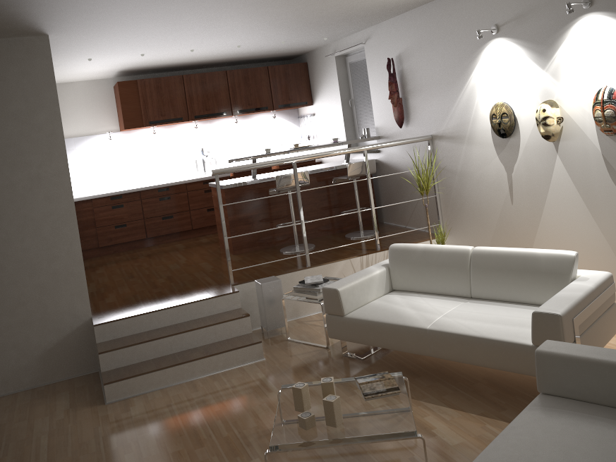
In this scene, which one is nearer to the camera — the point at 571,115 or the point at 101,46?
the point at 571,115

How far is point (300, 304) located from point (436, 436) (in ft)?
8.25

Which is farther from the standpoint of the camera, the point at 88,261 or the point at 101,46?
the point at 88,261

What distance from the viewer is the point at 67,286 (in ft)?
16.8

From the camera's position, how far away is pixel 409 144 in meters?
6.72

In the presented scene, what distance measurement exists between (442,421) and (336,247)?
8.30 ft

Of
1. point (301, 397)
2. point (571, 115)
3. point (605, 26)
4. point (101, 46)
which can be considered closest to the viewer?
point (301, 397)

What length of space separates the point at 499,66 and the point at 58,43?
385 centimetres

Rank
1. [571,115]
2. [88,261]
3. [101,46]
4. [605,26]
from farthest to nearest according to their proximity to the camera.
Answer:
[88,261] → [101,46] → [571,115] → [605,26]

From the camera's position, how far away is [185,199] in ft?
27.5

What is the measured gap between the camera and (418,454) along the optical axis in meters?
3.44

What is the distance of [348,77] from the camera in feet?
26.3

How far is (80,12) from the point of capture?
418 cm

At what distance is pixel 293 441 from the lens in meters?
3.23

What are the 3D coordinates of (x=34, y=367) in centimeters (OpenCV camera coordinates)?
(-220, 109, 512)

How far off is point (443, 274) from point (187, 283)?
2505 mm

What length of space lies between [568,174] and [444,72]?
1709 millimetres

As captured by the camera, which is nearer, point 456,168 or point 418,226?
point 456,168

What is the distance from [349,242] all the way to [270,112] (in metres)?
3.36

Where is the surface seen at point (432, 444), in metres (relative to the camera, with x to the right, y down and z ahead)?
(0.67, 1.13, 3.52)

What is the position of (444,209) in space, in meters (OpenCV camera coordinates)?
(1.40, -0.23, 6.37)

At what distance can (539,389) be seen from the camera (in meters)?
3.09

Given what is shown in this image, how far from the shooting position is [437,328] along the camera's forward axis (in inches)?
162
